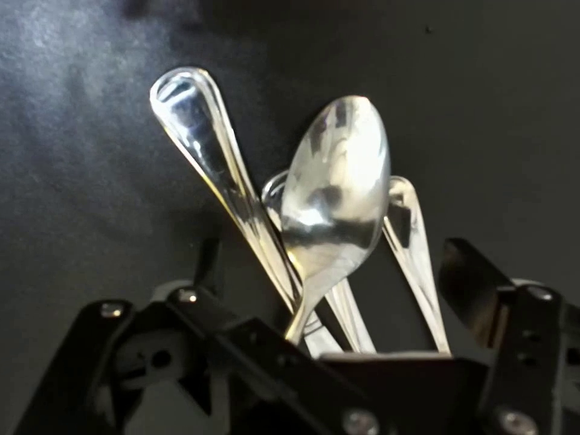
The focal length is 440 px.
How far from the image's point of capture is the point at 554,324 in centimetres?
10.3

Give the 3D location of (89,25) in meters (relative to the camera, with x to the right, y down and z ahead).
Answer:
(-0.066, -0.064, 0.142)

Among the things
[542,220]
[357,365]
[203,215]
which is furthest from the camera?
[542,220]

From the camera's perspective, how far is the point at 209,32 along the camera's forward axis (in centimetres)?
14.9

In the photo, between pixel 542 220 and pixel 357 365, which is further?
pixel 542 220

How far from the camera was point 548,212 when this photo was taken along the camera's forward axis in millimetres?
199

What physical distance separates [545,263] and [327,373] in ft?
0.547

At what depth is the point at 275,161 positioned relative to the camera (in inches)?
6.66

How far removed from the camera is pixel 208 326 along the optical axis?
99 millimetres

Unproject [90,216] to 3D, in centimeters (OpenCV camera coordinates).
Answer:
(-7.6, 0.0, 16.3)

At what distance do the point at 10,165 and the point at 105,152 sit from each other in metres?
0.034

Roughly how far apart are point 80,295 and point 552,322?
0.159 m

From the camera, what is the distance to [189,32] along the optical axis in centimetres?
14.8

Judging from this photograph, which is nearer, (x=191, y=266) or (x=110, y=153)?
(x=110, y=153)

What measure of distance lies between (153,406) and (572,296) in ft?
0.657

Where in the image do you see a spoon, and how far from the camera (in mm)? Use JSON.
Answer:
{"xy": [339, 176], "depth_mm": 152}

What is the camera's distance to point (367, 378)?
9.1 centimetres

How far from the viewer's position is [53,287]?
0.559 feet
